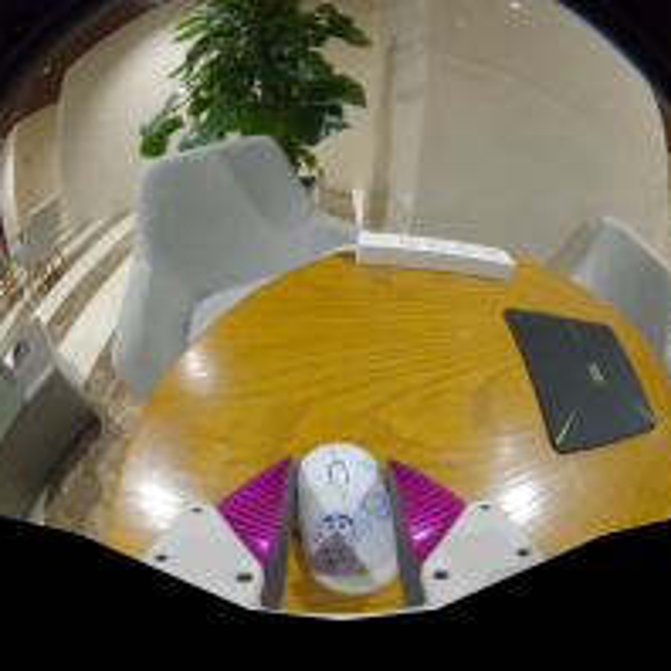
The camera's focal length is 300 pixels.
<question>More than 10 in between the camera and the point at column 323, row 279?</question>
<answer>yes</answer>
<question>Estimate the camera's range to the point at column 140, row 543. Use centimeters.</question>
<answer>13.6 cm</answer>
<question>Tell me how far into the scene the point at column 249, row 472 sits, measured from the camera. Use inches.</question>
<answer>7.5 in</answer>
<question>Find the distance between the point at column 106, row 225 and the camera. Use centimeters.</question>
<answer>288.5 cm</answer>
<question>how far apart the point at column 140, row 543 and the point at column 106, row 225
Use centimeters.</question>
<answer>439.7 cm</answer>
